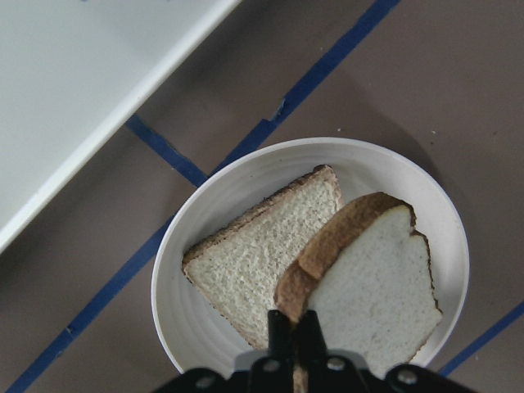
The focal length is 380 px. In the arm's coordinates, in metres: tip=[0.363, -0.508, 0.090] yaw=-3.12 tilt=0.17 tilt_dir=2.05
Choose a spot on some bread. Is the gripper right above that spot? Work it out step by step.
Bread: pixel (235, 266)
Spot straight below the gripper: (273, 259)
Error right in the picture: about -0.023 m
Error up in the picture: about -0.003 m
Picture right, in the arm's axes = (cos(yaw), sin(yaw)) = (cos(-3.12), sin(-3.12)) = (-1.000, -0.022)
Picture up, in the arm's axes = (-sin(yaw), cos(yaw)) = (0.022, -1.000)
Move = error right * picture right + error up * picture up = -0.023 * (-1.000, -0.022) + (-0.003) * (0.022, -1.000) = (0.023, 0.004) m
New position = tip + move = (0.363, -0.508) + (0.023, 0.004) = (0.386, -0.504) m
Length of the move = sqrt(0.023^2 + 0.004^2) = 0.023 m
Lined up (within 0.02 m)? 0.023 >= 0.02, so no
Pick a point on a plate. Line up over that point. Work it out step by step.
Plate: pixel (197, 337)
Spot straight below the gripper: (273, 259)
Error right in the picture: about -0.050 m
Error up in the picture: about -0.057 m
Picture right, in the arm's axes = (cos(yaw), sin(yaw)) = (cos(-3.12), sin(-3.12)) = (-1.000, -0.022)
Picture up, in the arm's axes = (-sin(yaw), cos(yaw)) = (0.022, -1.000)
Move = error right * picture right + error up * picture up = -0.050 * (-1.000, -0.022) + (-0.057) * (0.022, -1.000) = (0.049, 0.058) m
New position = tip + move = (0.363, -0.508) + (0.049, 0.058) = (0.412, -0.450) m
Length of the move = sqrt(0.049^2 + 0.058^2) = 0.076 m
Lined up before moving (within 0.02 m)? 0.076 >= 0.02, so no
